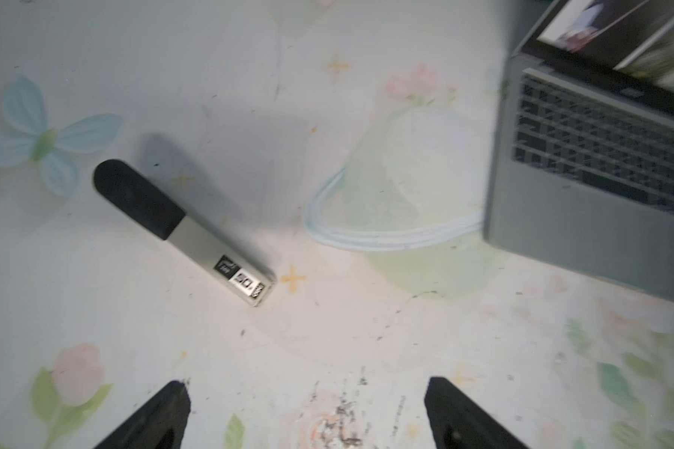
The left/right displacement of the silver-grey laptop relative to the tool tip is thirty centimetres right.
